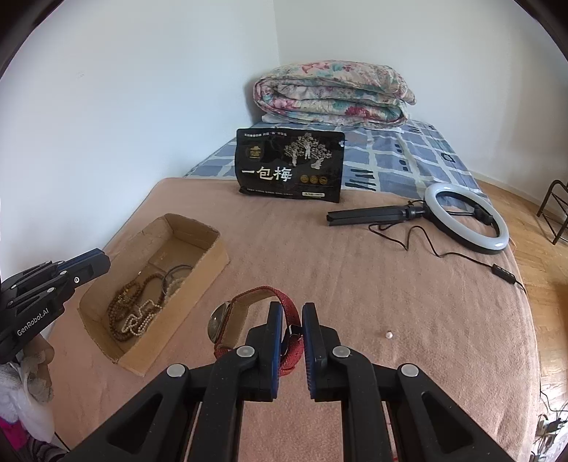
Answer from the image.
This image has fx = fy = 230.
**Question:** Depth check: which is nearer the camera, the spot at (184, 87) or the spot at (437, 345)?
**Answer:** the spot at (437, 345)

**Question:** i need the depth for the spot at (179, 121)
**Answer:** The spot at (179, 121) sits about 25.2 in away.

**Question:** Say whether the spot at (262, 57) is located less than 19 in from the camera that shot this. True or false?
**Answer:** False

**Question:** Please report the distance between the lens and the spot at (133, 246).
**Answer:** I'd say 14.1 in.

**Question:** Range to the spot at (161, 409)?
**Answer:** Roughly 1.6 in from the viewpoint.

